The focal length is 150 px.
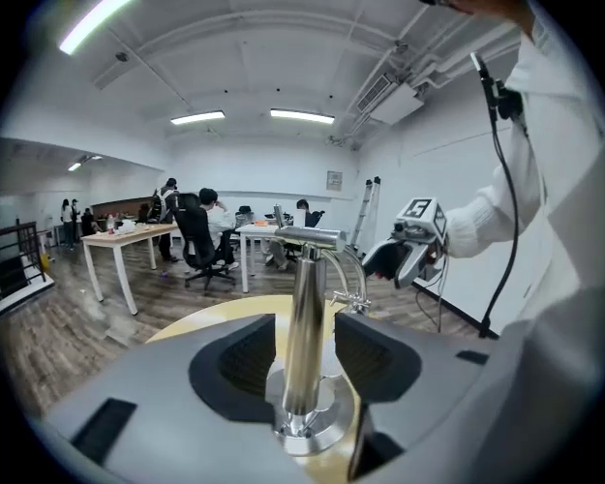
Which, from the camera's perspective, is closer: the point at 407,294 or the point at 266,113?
the point at 407,294

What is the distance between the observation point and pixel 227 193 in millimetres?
3752

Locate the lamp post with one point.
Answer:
[306,292]

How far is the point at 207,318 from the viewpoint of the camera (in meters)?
0.321

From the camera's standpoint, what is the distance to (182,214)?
4.239ft

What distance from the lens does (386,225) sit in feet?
9.179

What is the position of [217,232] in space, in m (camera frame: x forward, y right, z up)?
(1.603, -1.015, 0.109)

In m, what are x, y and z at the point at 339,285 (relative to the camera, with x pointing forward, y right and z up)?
(2.012, 0.526, -0.620)

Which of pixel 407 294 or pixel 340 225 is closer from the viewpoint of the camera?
pixel 407 294

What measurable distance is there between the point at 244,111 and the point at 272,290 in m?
3.880

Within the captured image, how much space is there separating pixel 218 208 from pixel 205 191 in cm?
24.8

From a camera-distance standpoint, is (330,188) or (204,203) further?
(330,188)

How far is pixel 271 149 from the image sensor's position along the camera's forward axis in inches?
142.07

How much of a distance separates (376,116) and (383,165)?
3.574 ft

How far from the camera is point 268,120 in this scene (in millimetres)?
2958

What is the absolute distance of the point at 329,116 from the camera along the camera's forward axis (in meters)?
2.234

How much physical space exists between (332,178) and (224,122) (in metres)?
3.329

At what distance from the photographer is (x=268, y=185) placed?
381.8cm
